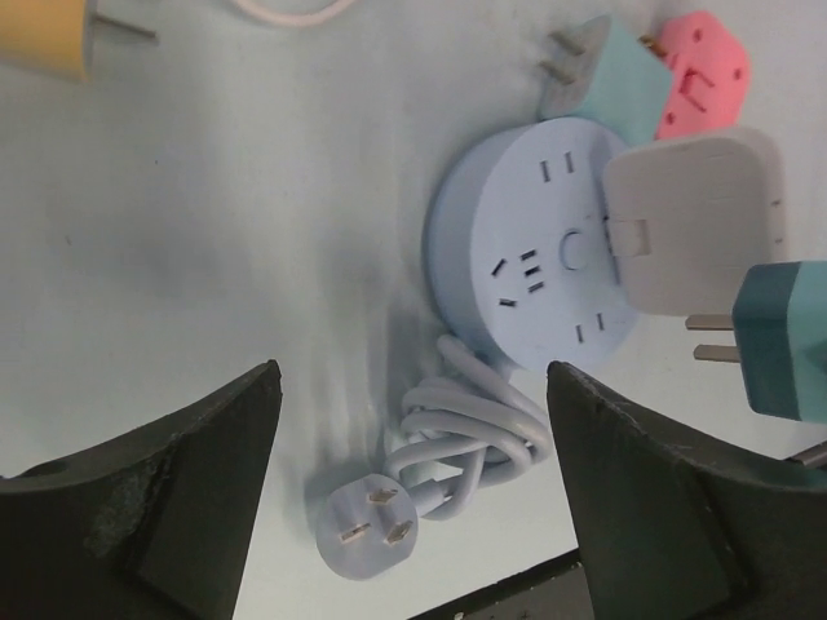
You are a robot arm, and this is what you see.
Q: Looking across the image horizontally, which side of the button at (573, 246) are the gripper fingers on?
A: Left
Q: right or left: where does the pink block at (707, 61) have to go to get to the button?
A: Left
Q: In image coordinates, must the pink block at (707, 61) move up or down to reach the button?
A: Down
